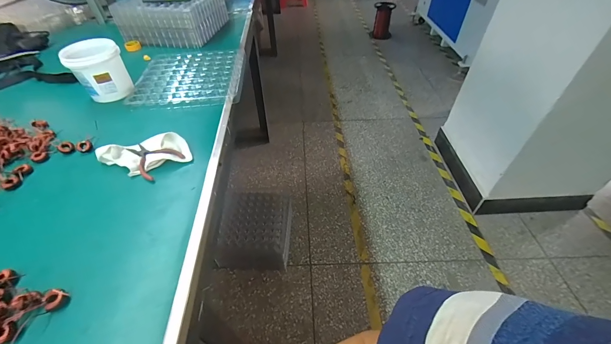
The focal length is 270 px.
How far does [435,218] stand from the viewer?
1283mm

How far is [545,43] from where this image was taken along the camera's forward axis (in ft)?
2.88

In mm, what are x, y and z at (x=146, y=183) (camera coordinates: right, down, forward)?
(-304, 22, 519)

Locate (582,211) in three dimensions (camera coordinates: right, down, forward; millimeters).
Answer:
(1336, 192, 1304)

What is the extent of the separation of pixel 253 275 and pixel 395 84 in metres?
1.66

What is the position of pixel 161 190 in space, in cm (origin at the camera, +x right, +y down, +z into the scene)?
(-27.3, 3.4, 51.2)

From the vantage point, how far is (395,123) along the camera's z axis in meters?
1.72

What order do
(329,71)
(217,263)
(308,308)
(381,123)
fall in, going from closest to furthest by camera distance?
(308,308) → (217,263) → (381,123) → (329,71)

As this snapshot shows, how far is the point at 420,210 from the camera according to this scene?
1.31m

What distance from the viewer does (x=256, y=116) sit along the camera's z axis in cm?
154.2

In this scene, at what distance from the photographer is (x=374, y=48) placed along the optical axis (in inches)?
93.67

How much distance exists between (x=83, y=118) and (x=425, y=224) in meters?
1.31

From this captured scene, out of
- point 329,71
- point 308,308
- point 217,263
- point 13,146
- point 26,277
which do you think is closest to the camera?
point 26,277

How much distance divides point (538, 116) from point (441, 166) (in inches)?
22.96

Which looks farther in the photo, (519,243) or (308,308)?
(519,243)

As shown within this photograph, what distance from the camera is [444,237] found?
1217mm

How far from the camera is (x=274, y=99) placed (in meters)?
1.83

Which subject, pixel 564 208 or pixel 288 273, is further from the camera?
pixel 564 208

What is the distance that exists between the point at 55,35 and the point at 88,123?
683 millimetres

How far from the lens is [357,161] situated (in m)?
1.54

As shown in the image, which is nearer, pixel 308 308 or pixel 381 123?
pixel 308 308

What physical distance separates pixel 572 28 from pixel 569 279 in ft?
3.11

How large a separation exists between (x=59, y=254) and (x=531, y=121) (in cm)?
132.2
